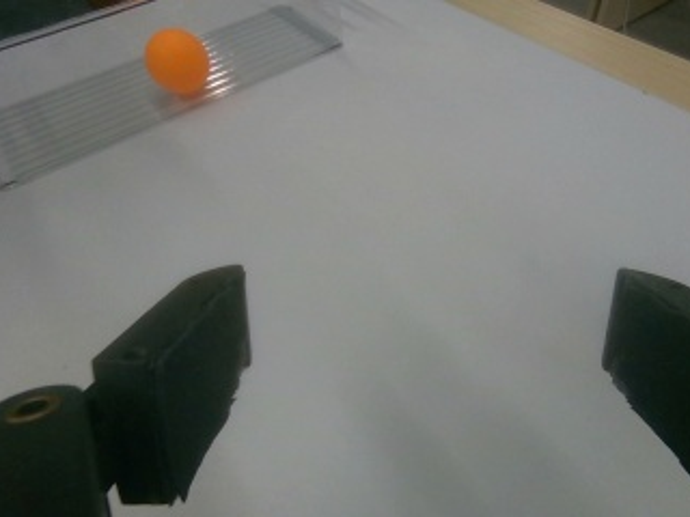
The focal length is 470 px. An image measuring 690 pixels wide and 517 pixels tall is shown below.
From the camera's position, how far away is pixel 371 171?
27.2cm

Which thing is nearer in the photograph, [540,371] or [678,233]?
[540,371]

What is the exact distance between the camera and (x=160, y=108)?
33.0 centimetres

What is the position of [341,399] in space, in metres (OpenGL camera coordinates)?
(-0.001, -0.057, -0.191)

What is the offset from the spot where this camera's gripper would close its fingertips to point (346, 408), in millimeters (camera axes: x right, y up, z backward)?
(-17, -54, -77)

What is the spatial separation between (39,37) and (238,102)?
16.5cm

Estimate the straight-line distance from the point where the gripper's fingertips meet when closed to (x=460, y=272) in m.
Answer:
0.117

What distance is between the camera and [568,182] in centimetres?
25.1

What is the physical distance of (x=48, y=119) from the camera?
13.14 inches

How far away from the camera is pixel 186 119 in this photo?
321 mm

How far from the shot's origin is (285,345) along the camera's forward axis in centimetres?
20.9

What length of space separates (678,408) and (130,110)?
0.351m

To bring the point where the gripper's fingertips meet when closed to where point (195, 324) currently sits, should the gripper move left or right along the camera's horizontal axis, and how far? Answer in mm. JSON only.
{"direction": "left", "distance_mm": 37}

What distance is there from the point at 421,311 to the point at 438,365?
27 mm

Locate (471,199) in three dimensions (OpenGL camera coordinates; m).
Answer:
(0.069, 0.032, -0.250)

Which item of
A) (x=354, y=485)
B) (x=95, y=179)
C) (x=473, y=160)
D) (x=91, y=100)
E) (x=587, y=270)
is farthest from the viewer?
(x=91, y=100)

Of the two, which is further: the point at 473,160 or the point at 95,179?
the point at 95,179

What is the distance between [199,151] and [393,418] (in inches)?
8.07

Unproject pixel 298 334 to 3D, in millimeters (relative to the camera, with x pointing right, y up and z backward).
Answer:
(-20, -34, -212)

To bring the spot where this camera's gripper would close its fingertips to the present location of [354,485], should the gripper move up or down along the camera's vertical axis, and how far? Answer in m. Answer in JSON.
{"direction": "down", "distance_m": 0.076}

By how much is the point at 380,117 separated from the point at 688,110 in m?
0.213

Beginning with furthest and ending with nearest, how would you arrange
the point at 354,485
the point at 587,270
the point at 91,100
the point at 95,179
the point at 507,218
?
the point at 91,100
the point at 95,179
the point at 507,218
the point at 587,270
the point at 354,485

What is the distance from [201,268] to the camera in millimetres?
241

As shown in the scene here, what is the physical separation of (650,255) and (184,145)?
0.897 ft

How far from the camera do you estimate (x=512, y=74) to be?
1.050 ft

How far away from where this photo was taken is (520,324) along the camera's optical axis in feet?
0.662
